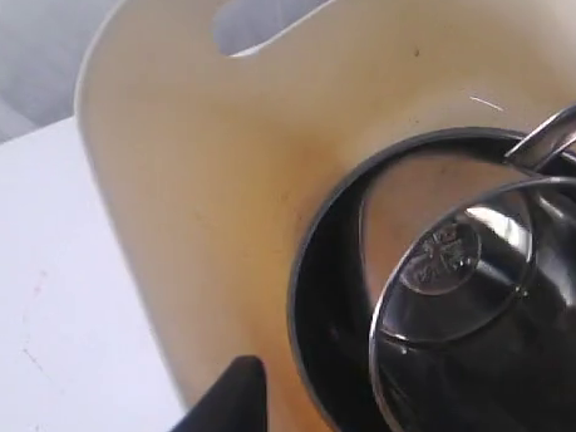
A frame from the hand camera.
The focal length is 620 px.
Seen from the hand camera, aiming at the circle bin at (217,151) calls for a shift up.
Along the tool axis, the circle bin at (217,151) sits beyond the tool tip by 6.2 inches.
The off-center distance of the circle bin at (217,151) from the gripper centerline is 2.1 inches to the left.
